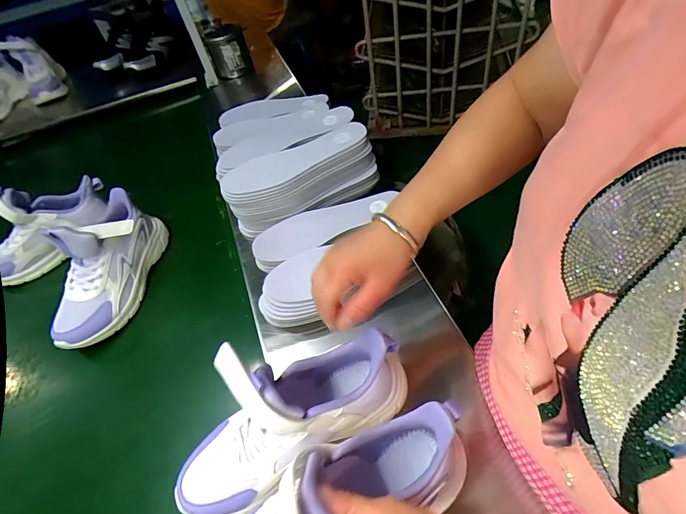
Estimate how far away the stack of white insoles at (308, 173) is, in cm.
61.3
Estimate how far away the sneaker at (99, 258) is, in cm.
59.6
